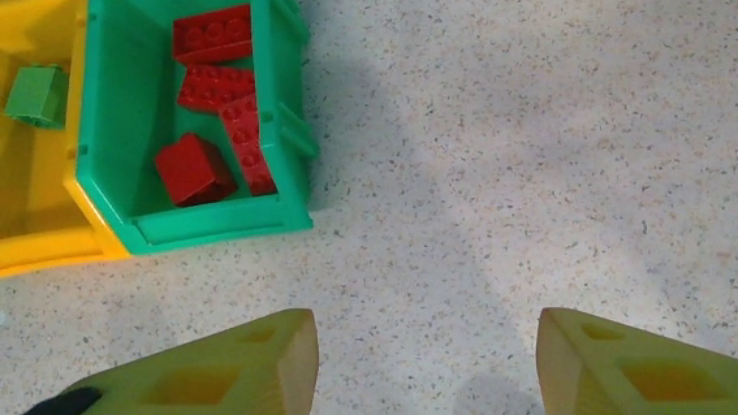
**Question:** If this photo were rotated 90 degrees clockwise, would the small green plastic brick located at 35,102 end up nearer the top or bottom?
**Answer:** Top

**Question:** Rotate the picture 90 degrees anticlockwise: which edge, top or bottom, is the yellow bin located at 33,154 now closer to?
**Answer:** Bottom

